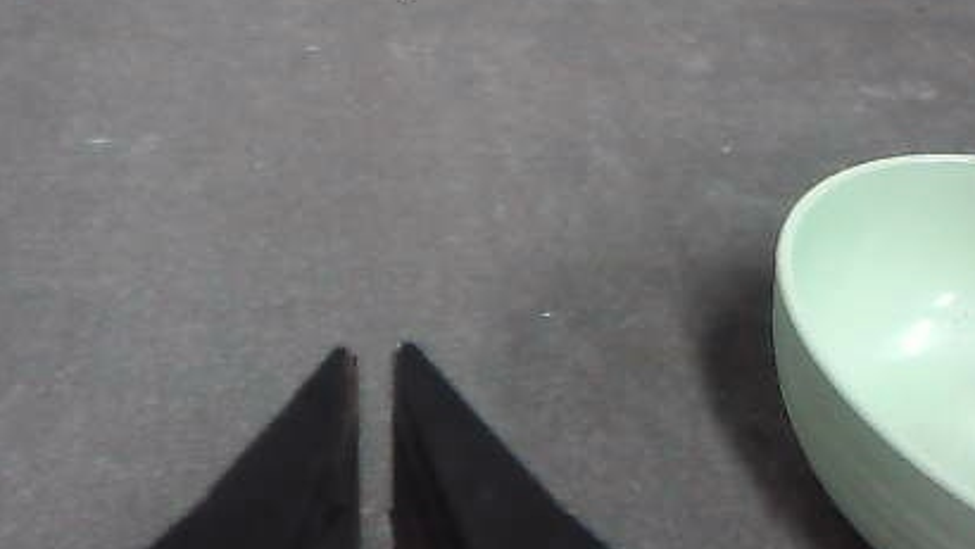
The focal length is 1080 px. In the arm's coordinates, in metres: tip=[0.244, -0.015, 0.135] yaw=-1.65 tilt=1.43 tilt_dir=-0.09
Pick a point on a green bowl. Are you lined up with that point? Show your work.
Green bowl: pixel (966, 381)
Going straight down, the gripper lands: below the picture
Gap right in the picture: about 0.159 m
Gap up in the picture: about 0.123 m
Picture right, in the arm's axes = (cos(yaw), sin(yaw)) = (cos(-1.65), sin(-1.65)) = (-0.079, -0.997)
Picture up, in the arm's axes = (-sin(yaw), cos(yaw)) = (0.997, -0.079)
Move = gap right * picture right + gap up * picture up = 0.159 * (-0.079, -0.997) + 0.123 * (0.997, -0.079) = (0.110, -0.168) m
Target = tip + move = (0.244, -0.015) + (0.110, -0.168) = (0.354, -0.183) m
Distance to move = sqrt(0.110^2 + (-0.168)^2) = 0.201 m
Lined up (within 0.02 m)? 0.201 >= 0.02, so no
